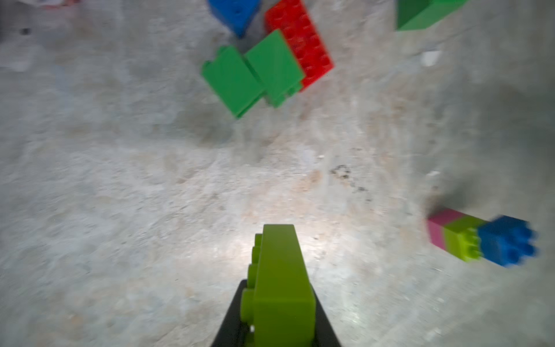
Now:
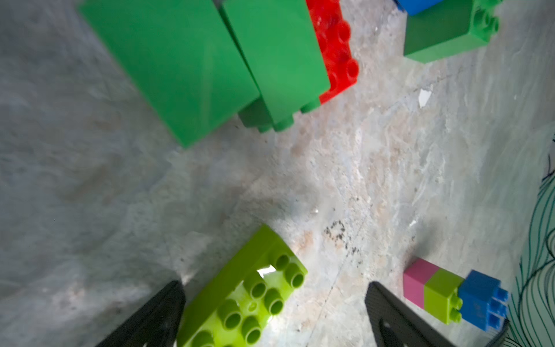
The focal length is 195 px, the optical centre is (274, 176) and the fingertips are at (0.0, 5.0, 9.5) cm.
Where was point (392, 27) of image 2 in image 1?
[379, 13]
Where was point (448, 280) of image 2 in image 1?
[467, 222]
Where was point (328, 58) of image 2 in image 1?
[308, 59]
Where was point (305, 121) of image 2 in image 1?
[307, 97]
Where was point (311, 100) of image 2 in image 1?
[291, 86]
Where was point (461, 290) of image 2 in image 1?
[481, 230]
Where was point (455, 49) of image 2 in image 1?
[444, 11]
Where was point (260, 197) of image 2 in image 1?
[280, 146]
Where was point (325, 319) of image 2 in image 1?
[339, 237]
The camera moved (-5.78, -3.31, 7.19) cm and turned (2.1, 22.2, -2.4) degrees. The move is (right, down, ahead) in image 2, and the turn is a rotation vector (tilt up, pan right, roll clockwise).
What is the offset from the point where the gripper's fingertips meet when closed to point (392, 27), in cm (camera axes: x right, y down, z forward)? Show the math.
In image 1: (379, 13)
Lens distortion: small
With the camera's turn undone = (379, 13) rotated by (-2.1, -22.2, 2.4) degrees = (299, 45)
Parallax in x = 299 - 392 = -93 px
Pixels from centre = 299 - 274 = 25 px
Depth = (focal length * move right - pixels from centre * move ahead) / parallax = (195 * (-5.78) - 25 * 7.19) / (-93) = (-1127.1 - 179.75) / (-93) = -1306.85 / (-93) = 14.1 cm
Right of the camera ~ 8.6 cm
Down from the camera ~ -10.2 cm
From the fingertips = (right, down, depth) - fingertips = (8.6, -10.2, 14.1) - (0.0, 5.0, 9.5) = (8.6, -15.2, 4.6) cm
Between the fingers? no
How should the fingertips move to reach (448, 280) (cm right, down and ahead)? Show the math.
In image 1: (467, 222)
Lens distortion: small
With the camera's turn undone = (467, 222) rotated by (-2.1, -22.2, 2.4) degrees = (354, 223)
Parallax in x = 354 - 448 = -94 px
Pixels from centre = 354 - 274 = 80 px
Depth = (focal length * move right - pixels from centre * move ahead) / parallax = (195 * (-5.78) - 80 * 7.19) / (-94) = (-1127.1 - 575.2) / (-94) = -1702.3 / (-94) = 18.1 cm
Right of the camera ~ 16.3 cm
Down from the camera ~ 9.0 cm
From the fingertips = (right, down, depth) - fingertips = (16.3, 9.0, 18.1) - (0.0, 5.0, 9.5) = (16.3, 4.0, 8.6) cm
Between the fingers? no
